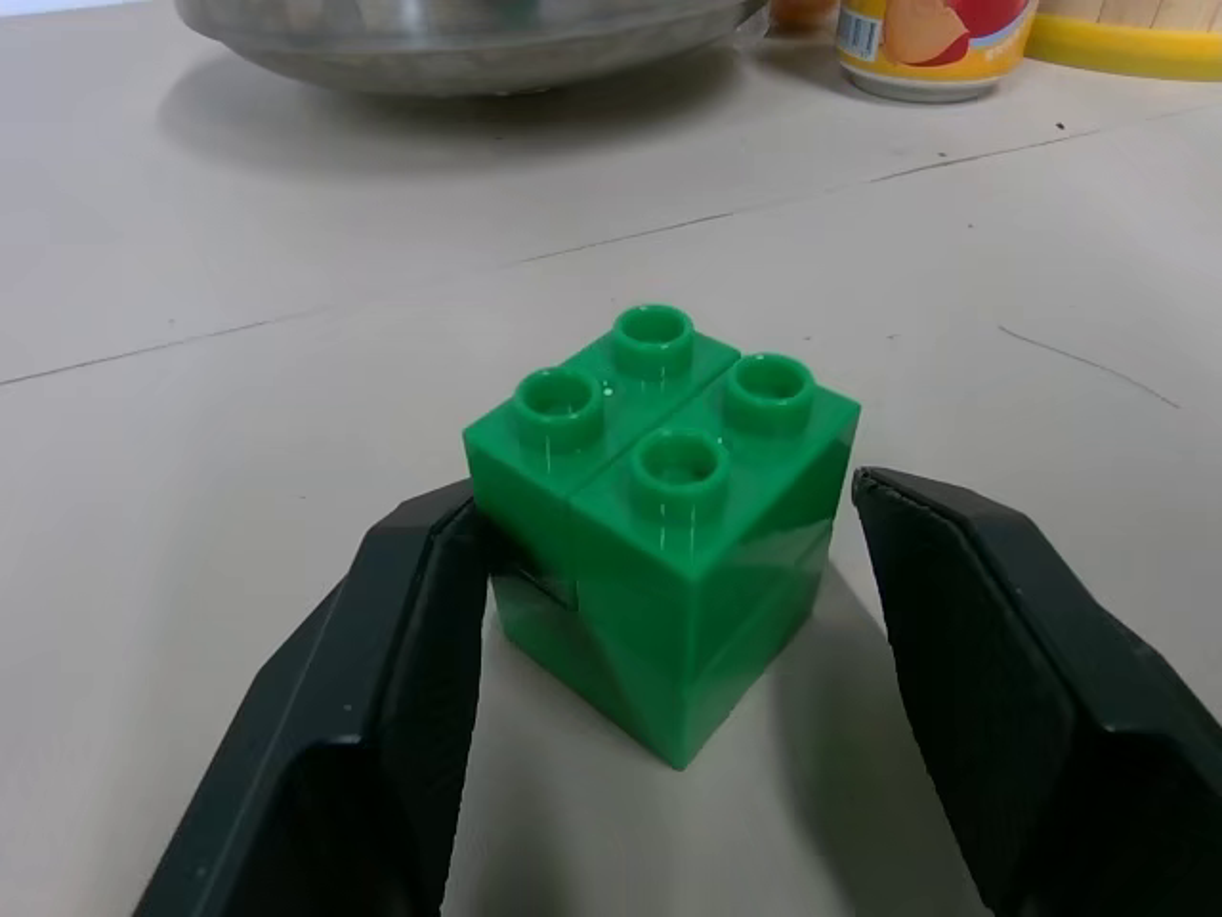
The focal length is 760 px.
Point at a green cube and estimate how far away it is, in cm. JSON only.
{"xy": [659, 543], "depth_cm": 7.4}
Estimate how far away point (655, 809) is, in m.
0.092
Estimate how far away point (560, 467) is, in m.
0.081
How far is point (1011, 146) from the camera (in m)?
0.230
